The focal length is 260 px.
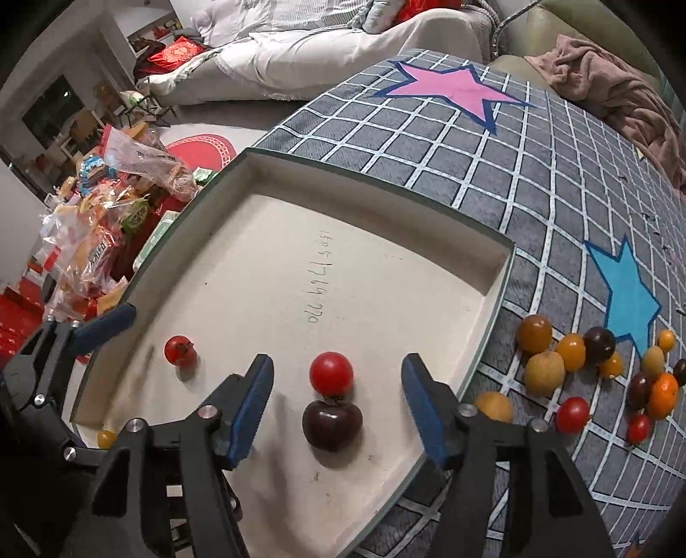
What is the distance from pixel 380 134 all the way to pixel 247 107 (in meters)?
1.702

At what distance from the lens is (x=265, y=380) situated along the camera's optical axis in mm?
105

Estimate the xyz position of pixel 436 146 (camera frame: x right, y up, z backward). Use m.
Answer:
(0.090, 0.133, -0.201)

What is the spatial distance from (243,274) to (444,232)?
5.20 inches

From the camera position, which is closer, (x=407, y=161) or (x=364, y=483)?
(x=364, y=483)

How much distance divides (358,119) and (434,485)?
312 mm

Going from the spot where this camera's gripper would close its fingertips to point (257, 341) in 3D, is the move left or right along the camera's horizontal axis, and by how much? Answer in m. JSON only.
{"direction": "left", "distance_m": 0.048}

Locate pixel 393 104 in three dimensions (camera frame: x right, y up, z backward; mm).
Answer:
(65, 215, -238)

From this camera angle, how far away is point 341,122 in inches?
9.18

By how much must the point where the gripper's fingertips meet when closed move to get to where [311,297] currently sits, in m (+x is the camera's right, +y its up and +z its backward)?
(-0.016, 0.034, -0.028)

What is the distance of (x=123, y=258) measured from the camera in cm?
40.4

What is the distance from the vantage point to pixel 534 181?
0.559 ft

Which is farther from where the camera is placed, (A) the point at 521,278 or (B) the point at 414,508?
(A) the point at 521,278

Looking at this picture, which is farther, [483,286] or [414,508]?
[483,286]

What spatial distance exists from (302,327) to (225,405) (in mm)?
77

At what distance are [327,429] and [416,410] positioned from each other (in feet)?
0.138

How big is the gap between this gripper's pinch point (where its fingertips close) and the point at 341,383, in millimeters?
10

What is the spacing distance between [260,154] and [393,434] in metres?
0.214

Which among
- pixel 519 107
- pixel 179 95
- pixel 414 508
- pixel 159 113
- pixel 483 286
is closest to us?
pixel 414 508

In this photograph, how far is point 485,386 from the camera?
0.123 meters

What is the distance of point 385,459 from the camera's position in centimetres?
11.7

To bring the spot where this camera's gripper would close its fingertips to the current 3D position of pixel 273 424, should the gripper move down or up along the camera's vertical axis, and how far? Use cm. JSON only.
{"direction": "down", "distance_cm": 3.6}

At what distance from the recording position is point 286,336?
0.492 ft

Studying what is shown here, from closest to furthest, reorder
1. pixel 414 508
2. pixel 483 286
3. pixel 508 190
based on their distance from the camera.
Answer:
pixel 414 508
pixel 483 286
pixel 508 190

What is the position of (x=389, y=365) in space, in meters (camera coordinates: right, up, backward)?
(0.028, -0.039, -0.136)

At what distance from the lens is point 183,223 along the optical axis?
0.563 ft

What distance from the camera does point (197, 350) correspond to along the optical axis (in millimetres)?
156
